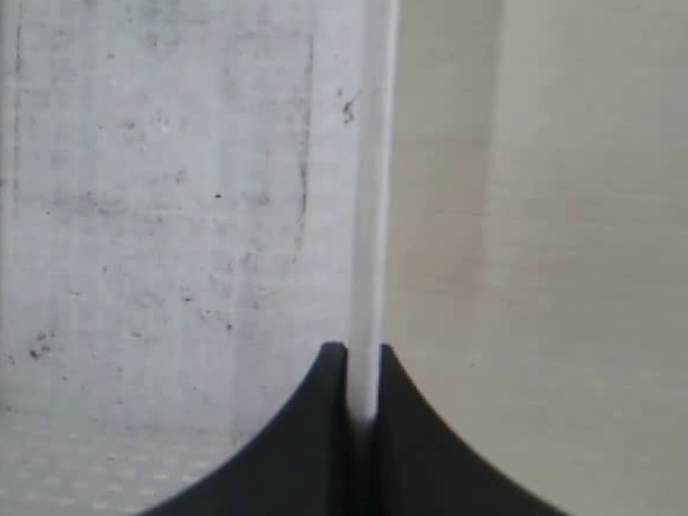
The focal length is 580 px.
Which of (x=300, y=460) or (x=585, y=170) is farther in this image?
(x=585, y=170)

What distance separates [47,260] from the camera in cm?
18.1

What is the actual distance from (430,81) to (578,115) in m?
0.044

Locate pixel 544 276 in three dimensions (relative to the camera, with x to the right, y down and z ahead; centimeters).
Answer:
(6.0, 0.5, 17.5)

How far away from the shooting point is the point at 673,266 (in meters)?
0.171

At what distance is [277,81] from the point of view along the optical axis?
6.79 inches

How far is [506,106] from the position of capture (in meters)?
0.171

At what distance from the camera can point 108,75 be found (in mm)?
176

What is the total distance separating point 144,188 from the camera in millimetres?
177

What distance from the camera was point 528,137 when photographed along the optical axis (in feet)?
0.563

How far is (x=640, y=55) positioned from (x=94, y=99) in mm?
163

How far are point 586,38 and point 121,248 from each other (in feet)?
0.499

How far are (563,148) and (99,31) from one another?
14.4 cm

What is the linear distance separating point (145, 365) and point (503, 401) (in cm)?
11.0

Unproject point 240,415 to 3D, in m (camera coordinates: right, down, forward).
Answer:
(-0.032, 0.048, 0.178)

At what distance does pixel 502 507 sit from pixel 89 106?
0.166 meters

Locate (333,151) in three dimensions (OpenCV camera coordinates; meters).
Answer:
(-0.003, -0.032, 0.173)

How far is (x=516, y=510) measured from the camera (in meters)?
0.062

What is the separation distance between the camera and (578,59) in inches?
6.63

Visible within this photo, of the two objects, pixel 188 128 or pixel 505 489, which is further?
pixel 188 128

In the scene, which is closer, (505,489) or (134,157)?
(505,489)
